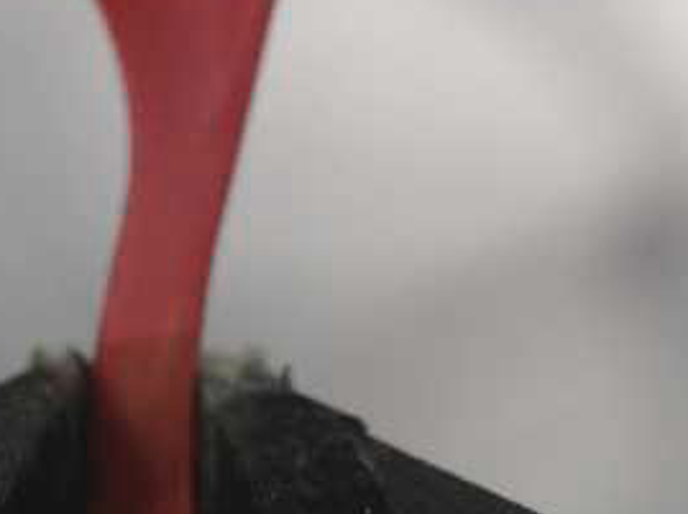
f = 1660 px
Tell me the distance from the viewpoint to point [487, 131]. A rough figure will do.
Roughly 23 cm.
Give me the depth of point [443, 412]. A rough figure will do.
23 cm, roughly.
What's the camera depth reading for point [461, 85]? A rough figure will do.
23 cm from the camera.
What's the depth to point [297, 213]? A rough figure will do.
Roughly 24 cm.
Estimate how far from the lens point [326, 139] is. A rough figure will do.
Approximately 24 cm.
